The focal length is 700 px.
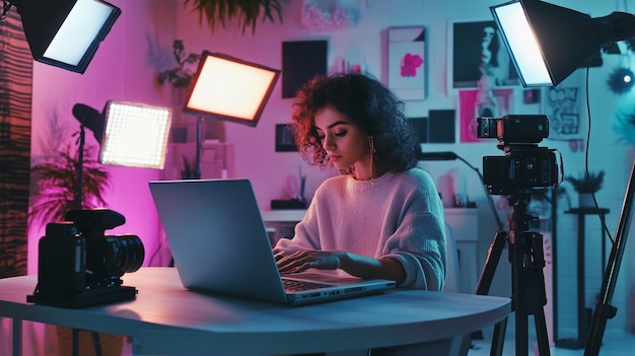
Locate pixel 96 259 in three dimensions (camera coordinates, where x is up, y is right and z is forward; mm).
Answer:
(-161, -437, 1396)

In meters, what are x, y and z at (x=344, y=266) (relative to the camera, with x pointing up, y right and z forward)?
(-0.19, 0.06, 1.53)

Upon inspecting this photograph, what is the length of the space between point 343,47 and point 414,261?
3391 millimetres

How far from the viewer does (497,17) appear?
2.23 meters

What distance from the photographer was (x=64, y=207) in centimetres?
340

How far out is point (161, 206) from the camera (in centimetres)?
148

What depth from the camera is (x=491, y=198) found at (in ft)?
15.1

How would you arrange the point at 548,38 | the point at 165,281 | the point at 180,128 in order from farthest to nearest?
1. the point at 180,128
2. the point at 548,38
3. the point at 165,281

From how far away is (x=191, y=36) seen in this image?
5.13 metres

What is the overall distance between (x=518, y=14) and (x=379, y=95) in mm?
492

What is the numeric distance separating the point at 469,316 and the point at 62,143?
116 inches

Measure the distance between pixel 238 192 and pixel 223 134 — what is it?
382cm

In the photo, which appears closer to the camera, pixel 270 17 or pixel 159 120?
pixel 159 120

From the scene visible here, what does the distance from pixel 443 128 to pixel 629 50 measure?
1250 millimetres

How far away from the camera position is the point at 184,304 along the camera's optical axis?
51.8 inches

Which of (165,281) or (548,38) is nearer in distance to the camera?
(165,281)

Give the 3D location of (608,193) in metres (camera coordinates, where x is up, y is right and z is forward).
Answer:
(-0.10, 1.85, 4.48)

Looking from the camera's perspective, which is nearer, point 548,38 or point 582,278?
point 548,38

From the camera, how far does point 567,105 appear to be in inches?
179

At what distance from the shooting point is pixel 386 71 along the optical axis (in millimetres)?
4809

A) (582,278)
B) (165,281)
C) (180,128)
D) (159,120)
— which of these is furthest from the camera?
(180,128)

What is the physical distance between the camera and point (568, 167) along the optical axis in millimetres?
4555

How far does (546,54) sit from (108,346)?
2.44 meters
